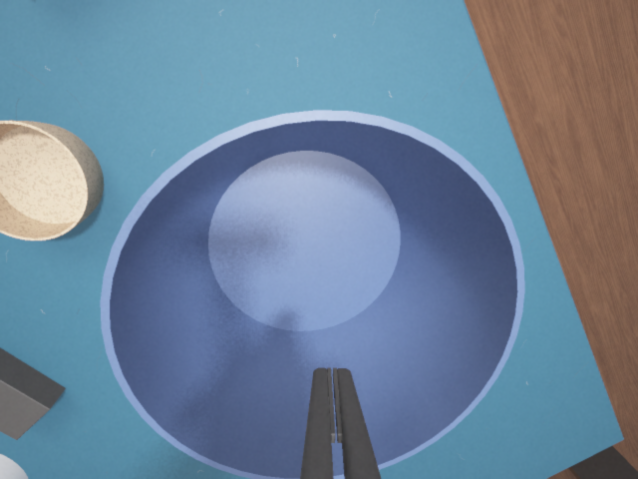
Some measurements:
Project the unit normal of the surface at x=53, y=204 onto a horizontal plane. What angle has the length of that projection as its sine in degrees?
0 deg.
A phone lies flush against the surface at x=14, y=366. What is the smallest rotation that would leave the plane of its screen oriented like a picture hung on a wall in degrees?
0 deg.
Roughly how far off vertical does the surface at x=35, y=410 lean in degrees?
90 deg.
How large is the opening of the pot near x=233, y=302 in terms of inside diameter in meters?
0.196 meters.
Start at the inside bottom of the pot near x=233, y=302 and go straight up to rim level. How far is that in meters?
0.112 meters.
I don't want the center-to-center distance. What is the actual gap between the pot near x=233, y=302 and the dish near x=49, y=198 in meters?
0.058 meters.
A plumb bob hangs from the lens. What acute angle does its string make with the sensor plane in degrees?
69 deg.
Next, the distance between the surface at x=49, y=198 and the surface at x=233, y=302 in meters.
0.148 meters.
